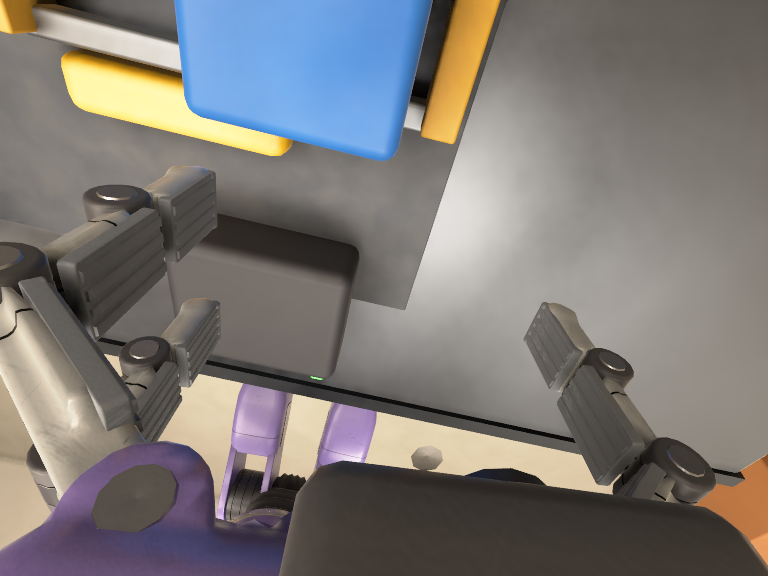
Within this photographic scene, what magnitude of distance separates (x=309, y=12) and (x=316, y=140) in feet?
0.156

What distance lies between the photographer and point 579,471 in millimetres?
1938

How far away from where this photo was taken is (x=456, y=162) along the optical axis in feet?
0.873

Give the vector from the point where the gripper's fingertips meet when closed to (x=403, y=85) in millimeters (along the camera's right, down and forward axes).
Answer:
(9, -86, 3)

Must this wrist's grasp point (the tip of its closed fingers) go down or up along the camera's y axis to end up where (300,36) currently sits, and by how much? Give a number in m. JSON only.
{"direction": "up", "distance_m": 0.101}

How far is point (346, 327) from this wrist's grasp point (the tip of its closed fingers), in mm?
225

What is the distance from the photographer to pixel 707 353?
349 mm

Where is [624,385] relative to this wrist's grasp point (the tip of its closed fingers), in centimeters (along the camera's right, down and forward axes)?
(7.9, 2.9, -3.1)

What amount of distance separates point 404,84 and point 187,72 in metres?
0.092

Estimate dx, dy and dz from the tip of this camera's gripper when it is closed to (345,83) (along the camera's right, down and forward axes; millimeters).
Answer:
(-15, -87, 4)

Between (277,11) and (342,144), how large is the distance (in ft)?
0.176

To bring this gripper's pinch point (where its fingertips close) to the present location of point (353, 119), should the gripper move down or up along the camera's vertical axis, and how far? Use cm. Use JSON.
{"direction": "up", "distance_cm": 7.6}

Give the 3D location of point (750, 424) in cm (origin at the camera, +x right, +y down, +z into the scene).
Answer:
(38.6, 14.4, 40.1)

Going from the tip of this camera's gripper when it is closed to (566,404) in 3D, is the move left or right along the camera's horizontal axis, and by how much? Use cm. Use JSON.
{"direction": "right", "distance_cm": 6.3}

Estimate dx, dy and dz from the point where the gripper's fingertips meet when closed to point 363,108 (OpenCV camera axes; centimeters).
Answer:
(-0.8, -7.9, 0.9)

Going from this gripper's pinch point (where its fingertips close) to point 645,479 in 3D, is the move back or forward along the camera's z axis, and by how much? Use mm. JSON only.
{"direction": "back", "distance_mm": 63}

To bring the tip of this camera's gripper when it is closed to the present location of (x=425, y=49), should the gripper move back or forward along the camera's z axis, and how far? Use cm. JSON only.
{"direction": "forward", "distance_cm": 6.2}

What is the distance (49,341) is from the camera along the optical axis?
57 millimetres

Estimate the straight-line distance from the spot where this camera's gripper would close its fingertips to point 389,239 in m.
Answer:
0.157

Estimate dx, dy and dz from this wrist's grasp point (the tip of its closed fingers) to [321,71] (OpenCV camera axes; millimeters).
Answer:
(-25, -91, 2)
